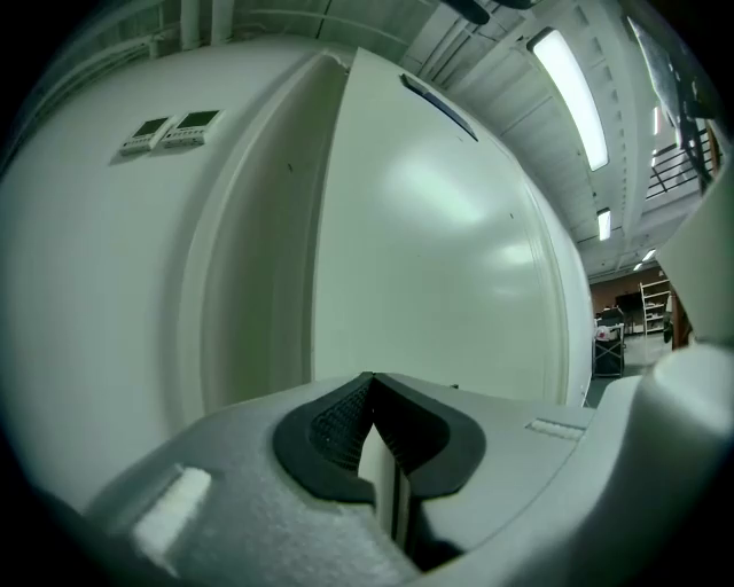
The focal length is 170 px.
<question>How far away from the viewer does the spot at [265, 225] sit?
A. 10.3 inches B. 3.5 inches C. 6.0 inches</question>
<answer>C</answer>
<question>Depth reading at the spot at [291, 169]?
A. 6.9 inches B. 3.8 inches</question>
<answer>A</answer>
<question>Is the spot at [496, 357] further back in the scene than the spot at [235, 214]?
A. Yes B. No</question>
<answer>A</answer>
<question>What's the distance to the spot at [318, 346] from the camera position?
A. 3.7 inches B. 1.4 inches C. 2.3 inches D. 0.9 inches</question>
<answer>A</answer>
